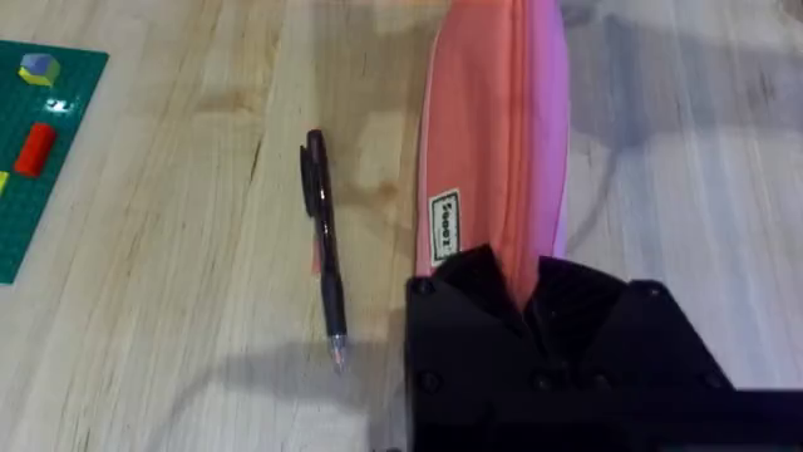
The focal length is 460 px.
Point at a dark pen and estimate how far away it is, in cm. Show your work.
Pixel: (324, 245)
Edges: (309, 131), (338, 364)
Size in the image = √((338 − 309)² + (364 − 131)²) = 235 px
Real size ≈ 14.0 cm
Distance = focal length × real size / size in the image = 460 × 14.0 / 235 = 27.4 cm
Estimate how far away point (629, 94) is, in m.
0.311
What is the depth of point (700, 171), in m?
0.292
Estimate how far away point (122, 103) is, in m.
0.299
